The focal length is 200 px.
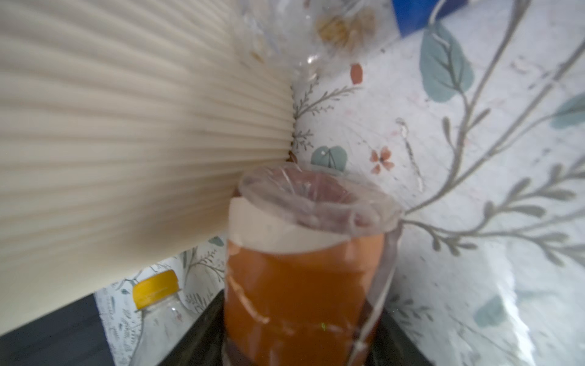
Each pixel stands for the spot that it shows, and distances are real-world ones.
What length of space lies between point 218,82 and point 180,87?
13mm

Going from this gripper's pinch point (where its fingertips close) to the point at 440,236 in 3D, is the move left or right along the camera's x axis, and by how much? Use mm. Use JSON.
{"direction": "right", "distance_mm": 58}

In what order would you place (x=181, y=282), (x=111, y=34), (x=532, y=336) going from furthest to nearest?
(x=181, y=282)
(x=532, y=336)
(x=111, y=34)

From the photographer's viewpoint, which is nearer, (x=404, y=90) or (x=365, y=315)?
(x=365, y=315)

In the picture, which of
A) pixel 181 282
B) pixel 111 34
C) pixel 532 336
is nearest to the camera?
pixel 111 34

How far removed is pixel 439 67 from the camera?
7.6 cm

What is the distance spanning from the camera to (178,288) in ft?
0.551

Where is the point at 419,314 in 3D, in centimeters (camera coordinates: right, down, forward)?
(5.3, 5.2, 8.7)

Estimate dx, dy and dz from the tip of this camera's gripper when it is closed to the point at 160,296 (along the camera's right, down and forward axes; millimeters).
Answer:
(-100, 30, 63)

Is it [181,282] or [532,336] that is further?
[181,282]

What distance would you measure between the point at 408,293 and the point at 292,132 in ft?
0.294

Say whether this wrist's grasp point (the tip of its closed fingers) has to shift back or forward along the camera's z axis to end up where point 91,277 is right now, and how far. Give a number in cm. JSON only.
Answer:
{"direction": "back", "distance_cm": 3.1}

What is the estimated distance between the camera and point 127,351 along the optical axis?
1.101 ft

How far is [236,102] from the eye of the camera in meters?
0.077

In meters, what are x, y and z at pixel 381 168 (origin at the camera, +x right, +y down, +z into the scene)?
(0.039, -0.006, 0.090)

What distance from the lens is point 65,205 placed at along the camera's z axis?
1.87 inches

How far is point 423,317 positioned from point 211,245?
14.8cm

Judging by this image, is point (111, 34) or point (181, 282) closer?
point (111, 34)

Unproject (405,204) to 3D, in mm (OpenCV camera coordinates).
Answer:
(47, 8, 86)

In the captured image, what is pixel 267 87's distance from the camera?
91 millimetres

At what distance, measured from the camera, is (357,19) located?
8.9 centimetres

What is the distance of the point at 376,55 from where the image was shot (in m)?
0.087

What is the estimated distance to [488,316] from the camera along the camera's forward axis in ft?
0.243

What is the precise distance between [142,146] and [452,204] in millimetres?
105

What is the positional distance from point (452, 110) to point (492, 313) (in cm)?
7.0

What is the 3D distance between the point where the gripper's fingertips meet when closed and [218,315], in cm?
3.4

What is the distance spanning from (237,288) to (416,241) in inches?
2.84
